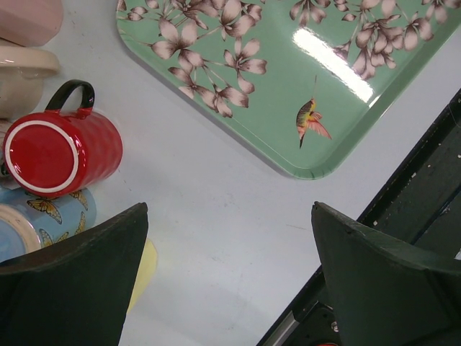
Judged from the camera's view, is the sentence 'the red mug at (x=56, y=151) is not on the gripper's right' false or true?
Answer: true
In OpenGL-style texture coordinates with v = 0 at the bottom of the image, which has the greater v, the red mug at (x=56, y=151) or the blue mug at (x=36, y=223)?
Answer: the red mug
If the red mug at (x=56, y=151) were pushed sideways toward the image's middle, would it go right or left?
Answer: right
